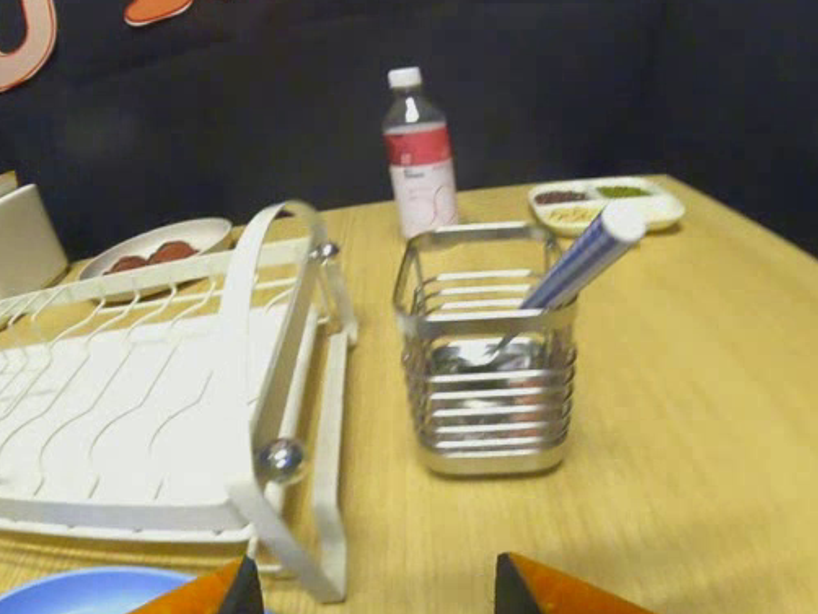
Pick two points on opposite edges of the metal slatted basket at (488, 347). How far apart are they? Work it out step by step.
Physical size ≈ 6.6 cm
Opposite edges: (402, 354), (575, 344)
Size in pixels = √((575 - 402)² + (354 - 344)²) = 173 px
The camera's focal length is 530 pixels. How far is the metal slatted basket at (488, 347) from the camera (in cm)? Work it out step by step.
Distance from the camera = focal length · physical size / size in pixels = 530 · 6.6 / 173 = 20.2 cm
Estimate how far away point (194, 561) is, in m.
0.215
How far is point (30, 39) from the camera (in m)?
0.584
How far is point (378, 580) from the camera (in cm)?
19.9
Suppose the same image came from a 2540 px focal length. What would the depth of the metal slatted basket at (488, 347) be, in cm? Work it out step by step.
Distance from the camera = focal length · physical size / size in pixels = 2540 · 6.6 / 173 = 96.9 cm
